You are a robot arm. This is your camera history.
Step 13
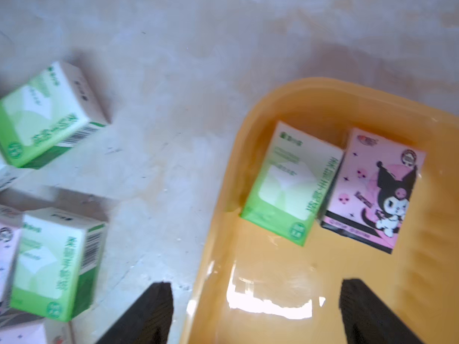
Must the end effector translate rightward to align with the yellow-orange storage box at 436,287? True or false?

true

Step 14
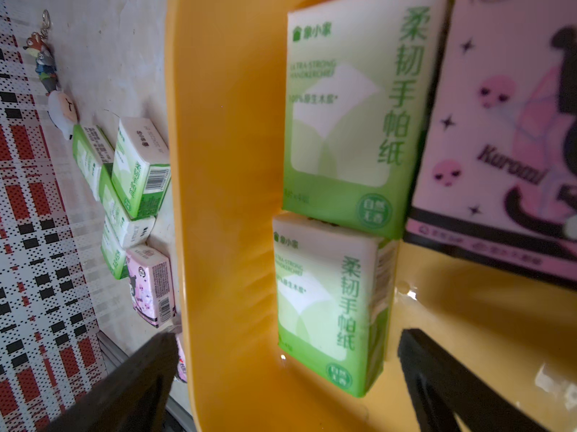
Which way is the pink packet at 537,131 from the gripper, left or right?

right

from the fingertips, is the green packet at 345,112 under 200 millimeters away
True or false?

true

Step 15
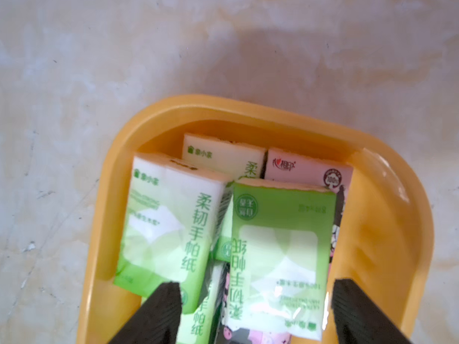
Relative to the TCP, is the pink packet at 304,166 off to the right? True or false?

true

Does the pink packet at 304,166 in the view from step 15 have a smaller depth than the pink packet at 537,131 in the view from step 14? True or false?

false

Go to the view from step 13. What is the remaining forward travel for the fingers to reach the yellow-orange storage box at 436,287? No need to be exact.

60 millimeters

